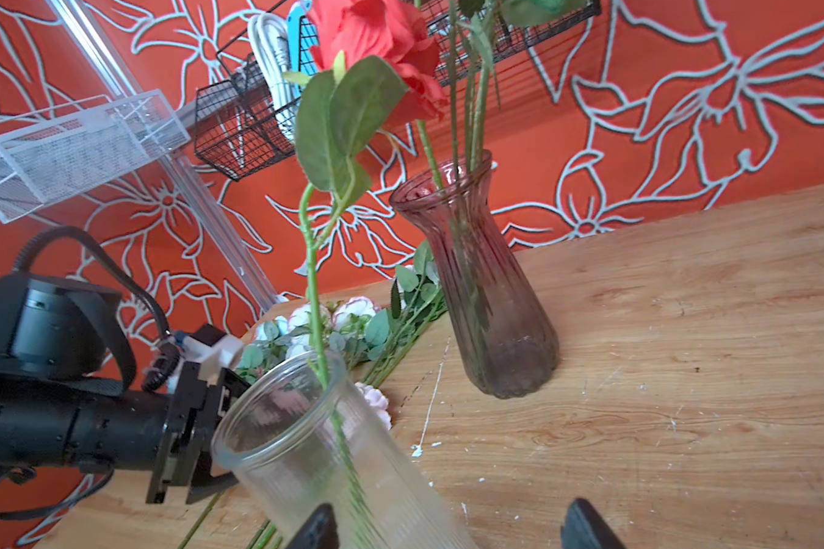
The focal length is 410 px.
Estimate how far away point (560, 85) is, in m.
0.555
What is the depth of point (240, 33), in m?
0.656
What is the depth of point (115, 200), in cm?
75.6
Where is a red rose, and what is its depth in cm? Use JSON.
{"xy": [367, 22], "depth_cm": 19.2}
